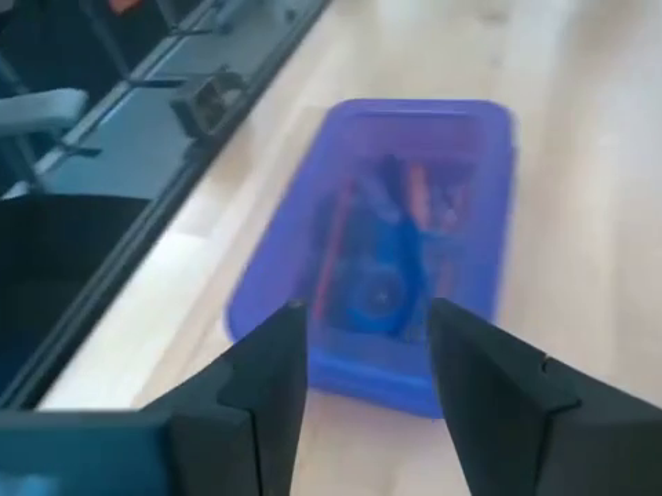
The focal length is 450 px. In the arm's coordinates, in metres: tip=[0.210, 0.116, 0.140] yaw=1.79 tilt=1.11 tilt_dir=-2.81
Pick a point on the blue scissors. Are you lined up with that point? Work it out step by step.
Blue scissors: at (379, 276)
Spot straight below the gripper: (407, 484)
Gap right in the image ~ -0.002 m
Gap up in the image ~ 0.119 m
Image right, in the arm's axes = (cos(yaw), sin(yaw)) = (cos(1.79), sin(1.79)) = (-0.217, 0.976)
Image up, in the arm's axes = (-sin(yaw), cos(yaw)) = (-0.976, -0.217)
Move = gap right * image right + gap up * image up = -0.002 * (-0.217, 0.976) + 0.119 * (-0.976, -0.217) = (-0.116, -0.028) m
Target = tip + move = (0.210, 0.116) + (-0.116, -0.028) = (0.094, 0.088) m
Distance to move = sqrt((-0.116)**2 + (-0.028)**2) = 0.119 m
Lined up (within 0.02 m)? 0.119 >= 0.02, so no
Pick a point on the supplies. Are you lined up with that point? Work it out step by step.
Supplies: at (424, 200)
Spot straight below the gripper: (407, 484)
Gap right in the image ~ 0.035 m
Gap up in the image ~ 0.181 m
Image right, in the arm's axes = (cos(yaw), sin(yaw)) = (cos(1.79), sin(1.79)) = (-0.217, 0.976)
Image up, in the arm's axes = (-sin(yaw), cos(yaw)) = (-0.976, -0.217)
Move = gap right * image right + gap up * image up = 0.035 * (-0.217, 0.976) + 0.181 * (-0.976, -0.217) = (-0.184, -0.005) m
Target = tip + move = (0.210, 0.116) + (-0.184, -0.005) = (0.026, 0.111) m
Distance to move = sqrt((-0.184)**2 + (-0.005)**2) = 0.184 m
Lined up (within 0.02 m)? 0.184 >= 0.02, so no
